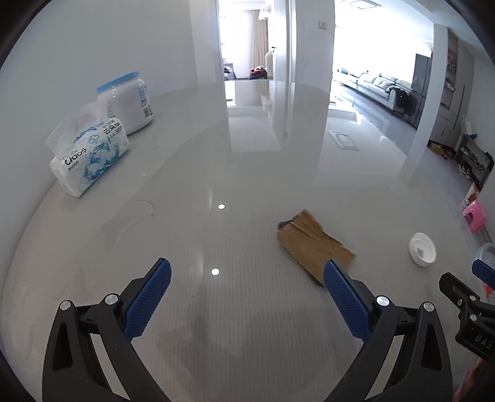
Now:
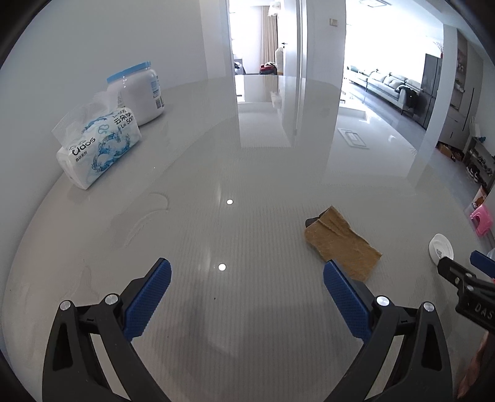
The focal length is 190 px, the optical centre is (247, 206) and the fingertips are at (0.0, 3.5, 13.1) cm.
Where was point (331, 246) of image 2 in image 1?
[303, 248]
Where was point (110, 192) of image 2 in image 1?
[101, 200]
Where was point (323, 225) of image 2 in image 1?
[296, 227]
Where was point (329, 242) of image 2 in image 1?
[302, 244]
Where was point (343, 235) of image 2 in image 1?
[316, 237]
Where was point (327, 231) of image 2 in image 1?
[300, 233]
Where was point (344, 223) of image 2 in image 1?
[316, 225]
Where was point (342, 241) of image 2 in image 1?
[315, 243]
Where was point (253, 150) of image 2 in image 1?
[243, 155]
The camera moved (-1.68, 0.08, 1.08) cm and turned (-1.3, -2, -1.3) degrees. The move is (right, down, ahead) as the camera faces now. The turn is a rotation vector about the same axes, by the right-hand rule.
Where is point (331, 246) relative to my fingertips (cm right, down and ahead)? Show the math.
Same point in image 1: (303, 248)
Lens distortion: too large to triangulate
Estimated depth ≈ 14.6 cm
Right of the camera ≈ 7.1 cm
Down from the camera ≈ 3.3 cm
From the fingertips = (right, down, depth) - fingertips = (7.1, 3.3, 14.6) - (0.0, 3.5, 13.1) = (7.1, -0.2, 1.5) cm
Between the fingers? no
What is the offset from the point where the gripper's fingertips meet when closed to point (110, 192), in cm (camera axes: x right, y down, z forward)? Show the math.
Same point in image 1: (101, 200)
Lens distortion: too large to triangulate
Estimated depth ≈ 22.2 cm
Right of the camera ≈ -19.9 cm
Down from the camera ≈ -2.0 cm
From the fingertips = (right, down, depth) - fingertips = (-19.9, -2.0, 22.2) - (0.0, 3.5, 13.1) = (-19.9, -5.5, 9.1) cm
Between the fingers? no
